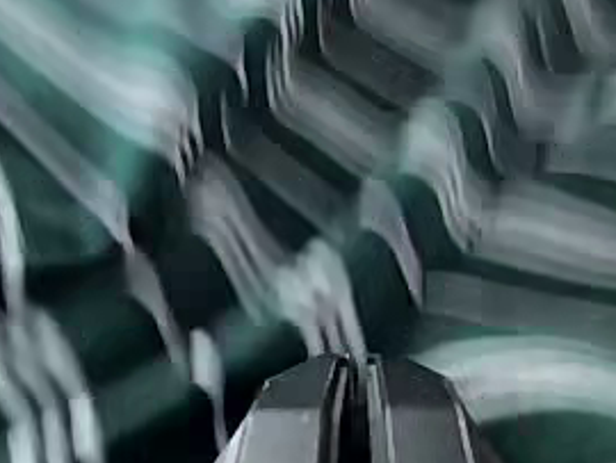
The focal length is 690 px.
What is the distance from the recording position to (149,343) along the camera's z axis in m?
0.106

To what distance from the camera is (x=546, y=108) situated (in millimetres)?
159

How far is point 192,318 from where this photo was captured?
0.110 meters

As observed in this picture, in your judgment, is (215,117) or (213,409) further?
(215,117)

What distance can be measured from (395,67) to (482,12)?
0.110 feet

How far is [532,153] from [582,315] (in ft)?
0.145

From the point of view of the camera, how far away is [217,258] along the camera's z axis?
0.121m

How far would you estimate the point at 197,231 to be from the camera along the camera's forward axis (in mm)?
125

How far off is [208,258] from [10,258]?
31 millimetres

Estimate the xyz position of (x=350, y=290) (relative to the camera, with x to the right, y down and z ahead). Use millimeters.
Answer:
(7, 10, 116)

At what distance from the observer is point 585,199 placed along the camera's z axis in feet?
0.457

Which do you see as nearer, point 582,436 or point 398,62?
point 582,436

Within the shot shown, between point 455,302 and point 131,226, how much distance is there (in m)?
0.057

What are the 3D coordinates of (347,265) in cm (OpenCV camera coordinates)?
(0.7, 0.6, 12.0)

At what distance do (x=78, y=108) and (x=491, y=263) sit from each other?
85mm

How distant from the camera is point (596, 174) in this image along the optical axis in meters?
0.145

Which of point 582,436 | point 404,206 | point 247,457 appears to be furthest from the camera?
point 404,206

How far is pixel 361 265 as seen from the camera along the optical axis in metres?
0.120

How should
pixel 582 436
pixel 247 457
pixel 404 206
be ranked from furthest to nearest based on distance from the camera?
pixel 404 206 → pixel 582 436 → pixel 247 457

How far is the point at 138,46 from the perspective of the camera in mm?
156

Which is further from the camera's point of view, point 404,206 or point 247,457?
point 404,206

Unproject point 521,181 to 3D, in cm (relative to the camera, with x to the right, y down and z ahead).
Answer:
(4.4, -1.0, 14.2)

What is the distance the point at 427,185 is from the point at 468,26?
61mm
